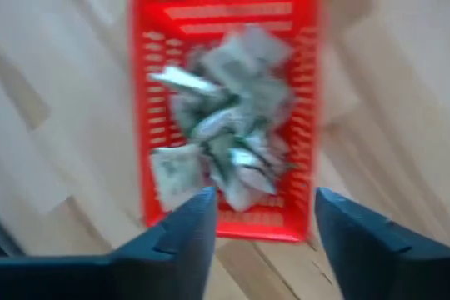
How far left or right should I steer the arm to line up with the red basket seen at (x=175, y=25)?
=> left 57mm
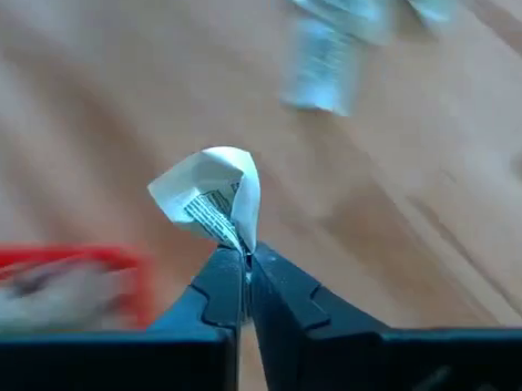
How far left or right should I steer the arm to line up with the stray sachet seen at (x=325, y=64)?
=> right 47mm
